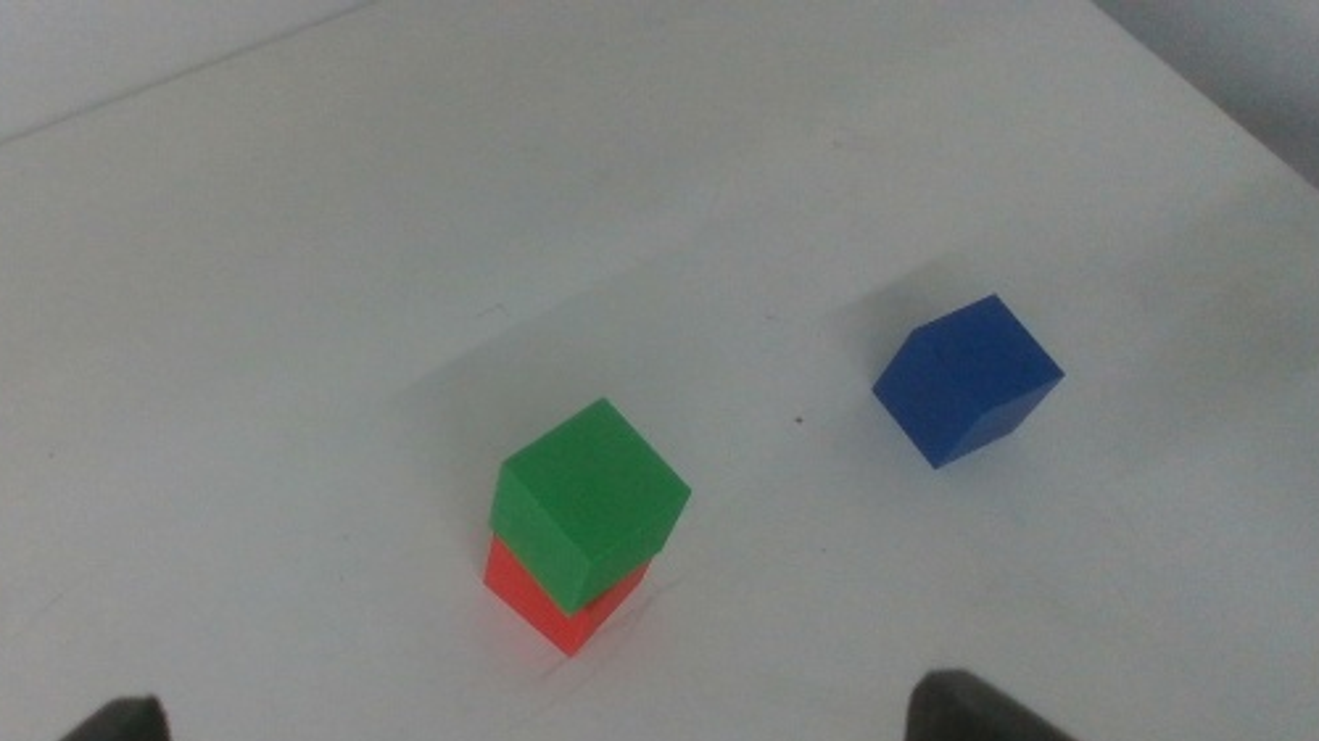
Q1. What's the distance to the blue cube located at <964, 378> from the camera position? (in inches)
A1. About 20.7 inches.

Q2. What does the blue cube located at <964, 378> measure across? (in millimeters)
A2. About 72 millimeters.

